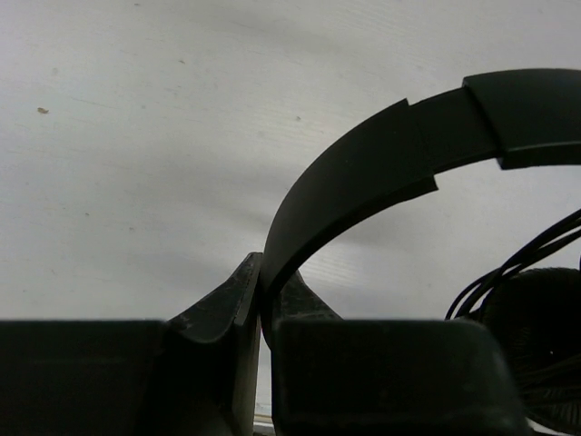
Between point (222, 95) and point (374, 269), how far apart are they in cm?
18.5

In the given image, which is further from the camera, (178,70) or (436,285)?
(436,285)

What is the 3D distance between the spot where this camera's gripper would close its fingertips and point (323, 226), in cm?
7.6

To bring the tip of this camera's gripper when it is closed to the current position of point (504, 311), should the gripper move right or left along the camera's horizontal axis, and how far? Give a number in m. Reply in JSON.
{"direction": "right", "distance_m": 0.108}

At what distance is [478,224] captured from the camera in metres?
0.305

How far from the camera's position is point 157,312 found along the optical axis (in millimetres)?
290

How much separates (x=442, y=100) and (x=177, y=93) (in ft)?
0.753

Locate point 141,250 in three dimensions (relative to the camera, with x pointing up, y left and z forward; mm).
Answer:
(-23, 112, 279)

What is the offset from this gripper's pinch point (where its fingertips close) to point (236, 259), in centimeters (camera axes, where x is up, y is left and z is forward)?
(-1.4, 3.3, 13.8)

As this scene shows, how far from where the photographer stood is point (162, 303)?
0.947ft

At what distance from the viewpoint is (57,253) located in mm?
273

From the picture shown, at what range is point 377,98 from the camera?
0.277 m

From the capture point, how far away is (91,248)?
0.903 feet

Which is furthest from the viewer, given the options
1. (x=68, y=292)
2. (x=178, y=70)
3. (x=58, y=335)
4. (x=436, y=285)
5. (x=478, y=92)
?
(x=436, y=285)

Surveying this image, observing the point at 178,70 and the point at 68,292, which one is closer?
the point at 178,70

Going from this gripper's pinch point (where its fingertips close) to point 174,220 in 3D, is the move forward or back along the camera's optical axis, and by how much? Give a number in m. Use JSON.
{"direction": "forward", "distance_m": 0.128}

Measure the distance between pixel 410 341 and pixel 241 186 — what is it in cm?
25.3

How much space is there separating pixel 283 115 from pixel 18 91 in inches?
7.49

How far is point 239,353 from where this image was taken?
74mm

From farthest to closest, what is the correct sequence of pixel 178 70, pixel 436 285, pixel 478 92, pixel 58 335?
pixel 436 285, pixel 178 70, pixel 478 92, pixel 58 335

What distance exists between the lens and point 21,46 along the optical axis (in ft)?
0.807

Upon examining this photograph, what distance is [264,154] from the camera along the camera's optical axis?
27.6 centimetres

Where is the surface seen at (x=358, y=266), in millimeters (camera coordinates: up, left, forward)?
(-38, -63, 300)

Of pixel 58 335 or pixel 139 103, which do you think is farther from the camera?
pixel 139 103

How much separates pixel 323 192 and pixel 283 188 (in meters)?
0.202

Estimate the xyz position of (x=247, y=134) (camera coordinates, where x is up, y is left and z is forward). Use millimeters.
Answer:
(66, 28, 272)

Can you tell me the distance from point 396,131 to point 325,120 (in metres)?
0.211
